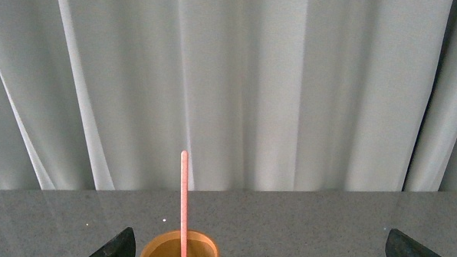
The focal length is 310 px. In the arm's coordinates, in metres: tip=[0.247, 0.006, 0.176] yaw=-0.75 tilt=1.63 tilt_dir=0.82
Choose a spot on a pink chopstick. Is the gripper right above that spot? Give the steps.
Pink chopstick: pixel (184, 215)
Spot straight below the gripper: below the image
Gap right in the image ~ -0.061 m
Gap up in the image ~ 0.195 m
Image right, in the arm's axes = (cos(yaw), sin(yaw)) = (cos(-0.75), sin(-0.75)) = (0.732, -0.682)
Image up, in the arm's axes = (-sin(yaw), cos(yaw)) = (0.682, 0.732)
Move = gap right * image right + gap up * image up = -0.061 * (0.732, -0.682) + 0.195 * (0.682, 0.732) = (0.088, 0.184) m
Target = tip + move = (0.247, 0.006) + (0.088, 0.184) = (0.335, 0.190) m
Length of the move = sqrt(0.088**2 + 0.184**2) = 0.204 m
Lined up (within 0.02 m)? 0.204 >= 0.02, so no
